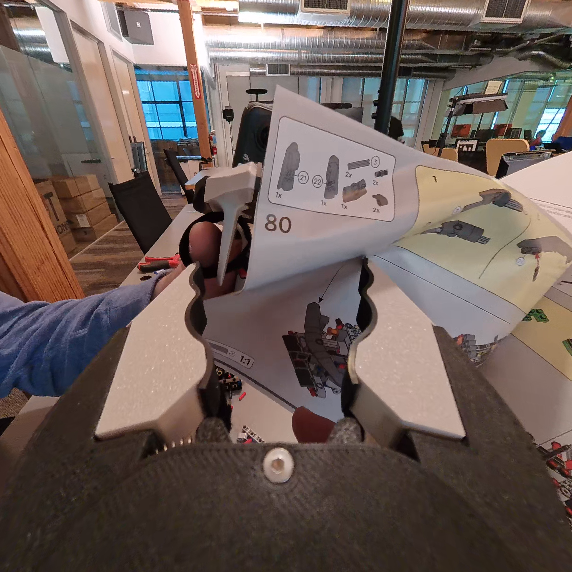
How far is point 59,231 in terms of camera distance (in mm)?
2782

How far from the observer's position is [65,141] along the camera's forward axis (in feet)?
9.74

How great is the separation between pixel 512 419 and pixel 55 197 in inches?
149.69

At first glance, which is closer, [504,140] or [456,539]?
[456,539]

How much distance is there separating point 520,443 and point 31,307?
462mm

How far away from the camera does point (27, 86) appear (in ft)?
8.16

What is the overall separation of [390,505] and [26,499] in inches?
2.57

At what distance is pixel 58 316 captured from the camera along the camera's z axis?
1.017 feet

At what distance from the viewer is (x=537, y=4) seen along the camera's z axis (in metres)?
3.92

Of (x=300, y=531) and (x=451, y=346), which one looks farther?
(x=451, y=346)

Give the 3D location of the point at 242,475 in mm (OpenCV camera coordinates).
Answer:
(-8, 35, 48)

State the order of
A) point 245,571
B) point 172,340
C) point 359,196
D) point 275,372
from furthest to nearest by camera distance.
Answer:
1. point 275,372
2. point 359,196
3. point 172,340
4. point 245,571

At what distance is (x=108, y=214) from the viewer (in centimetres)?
365.9

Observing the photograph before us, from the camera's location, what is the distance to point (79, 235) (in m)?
3.10

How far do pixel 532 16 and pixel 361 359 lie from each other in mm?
6747

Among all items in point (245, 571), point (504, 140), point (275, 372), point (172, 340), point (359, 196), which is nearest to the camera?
point (245, 571)

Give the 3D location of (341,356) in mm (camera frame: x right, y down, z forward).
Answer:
(33, 42, 155)

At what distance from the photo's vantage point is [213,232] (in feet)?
0.52

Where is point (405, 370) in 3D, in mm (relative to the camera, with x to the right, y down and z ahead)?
(33, 24, 73)

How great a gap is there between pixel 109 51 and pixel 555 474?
601.6 cm

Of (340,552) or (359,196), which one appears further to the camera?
(359,196)

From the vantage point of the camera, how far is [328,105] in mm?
4836

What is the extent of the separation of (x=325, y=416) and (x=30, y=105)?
3.93 metres
